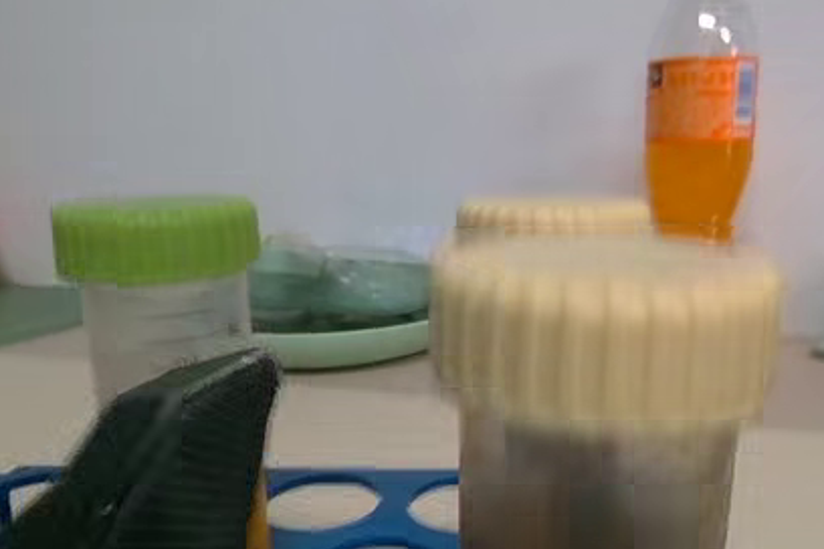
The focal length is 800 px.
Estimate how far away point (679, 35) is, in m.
0.452
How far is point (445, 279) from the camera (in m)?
0.075
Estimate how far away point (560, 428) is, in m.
0.071
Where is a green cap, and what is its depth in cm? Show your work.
Location: (166, 241)
Endpoints: (55, 246), (257, 236)
Size in pixels = √((257 - 55)² + (246 - 236)²) = 202 px
Real size ≈ 3.2 cm
Depth = focal length × real size / size in pixels = 800 × 3.2 / 202 = 12.7 cm
